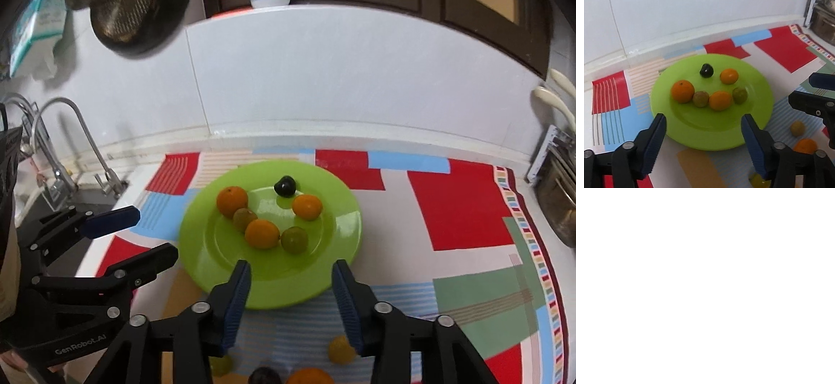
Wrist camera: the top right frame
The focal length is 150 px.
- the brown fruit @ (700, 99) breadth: 26mm
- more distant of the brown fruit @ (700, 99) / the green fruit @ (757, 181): the brown fruit
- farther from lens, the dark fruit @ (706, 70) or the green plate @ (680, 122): the dark fruit
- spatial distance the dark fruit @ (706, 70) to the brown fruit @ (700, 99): 73mm
